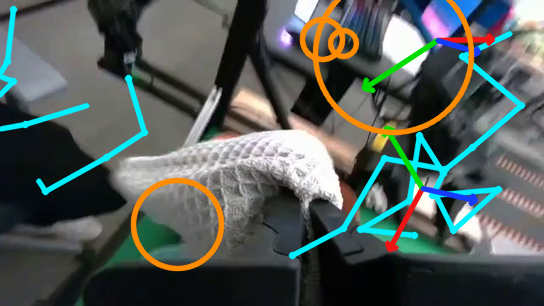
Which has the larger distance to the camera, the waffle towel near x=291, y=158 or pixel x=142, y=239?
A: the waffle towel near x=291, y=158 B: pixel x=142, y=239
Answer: B: pixel x=142, y=239
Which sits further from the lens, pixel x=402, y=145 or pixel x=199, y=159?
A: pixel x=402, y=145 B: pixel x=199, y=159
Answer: A: pixel x=402, y=145
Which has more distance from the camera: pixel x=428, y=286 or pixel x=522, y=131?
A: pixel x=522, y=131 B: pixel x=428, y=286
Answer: A: pixel x=522, y=131
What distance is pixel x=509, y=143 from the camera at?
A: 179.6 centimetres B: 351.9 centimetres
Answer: B: 351.9 centimetres
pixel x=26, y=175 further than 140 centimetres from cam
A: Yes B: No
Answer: B: No
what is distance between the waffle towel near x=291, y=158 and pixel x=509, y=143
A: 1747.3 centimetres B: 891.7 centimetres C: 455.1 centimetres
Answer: C: 455.1 centimetres
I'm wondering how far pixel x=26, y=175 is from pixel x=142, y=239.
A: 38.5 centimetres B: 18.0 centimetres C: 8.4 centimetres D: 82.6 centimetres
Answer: A: 38.5 centimetres
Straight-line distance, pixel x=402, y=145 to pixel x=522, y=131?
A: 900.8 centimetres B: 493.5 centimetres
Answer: B: 493.5 centimetres
